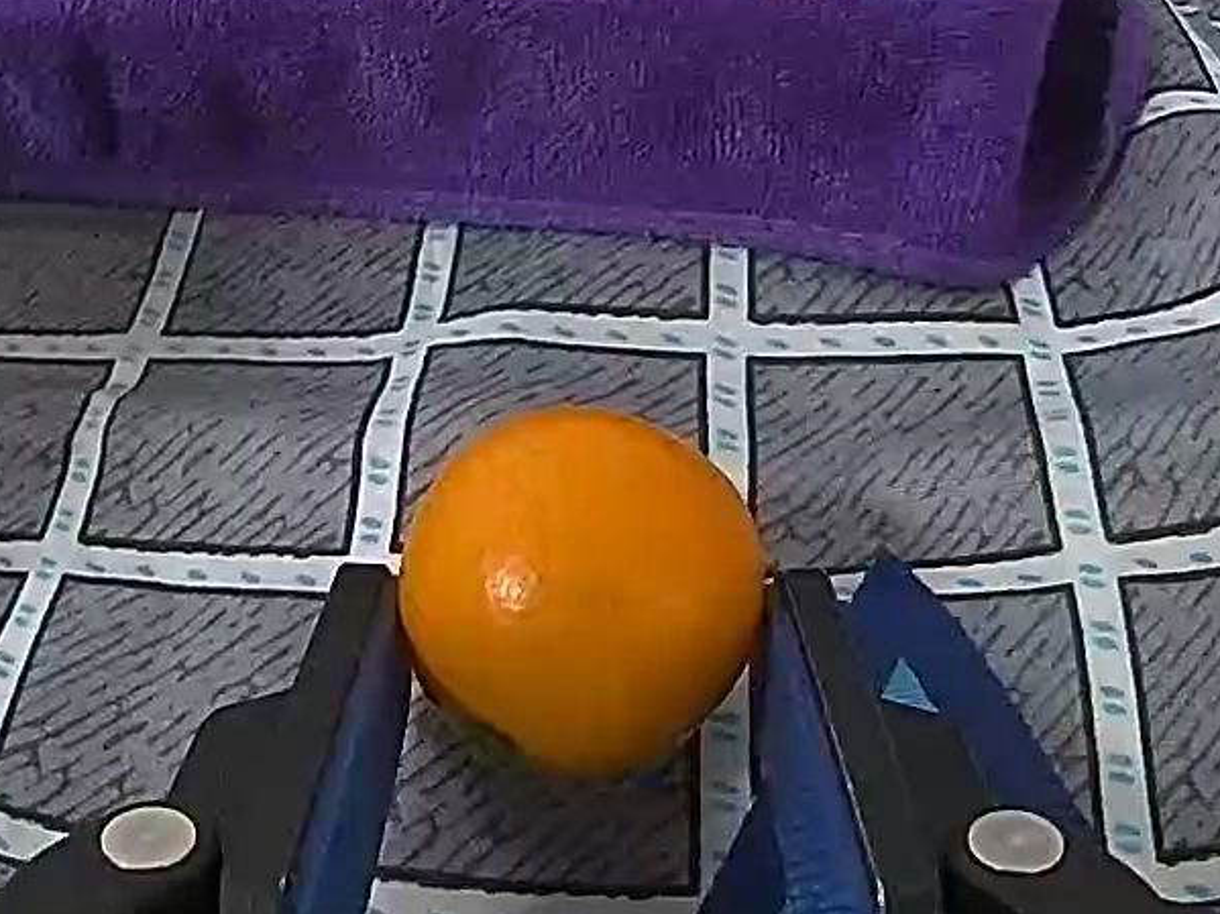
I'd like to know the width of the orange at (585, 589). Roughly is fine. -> 3cm
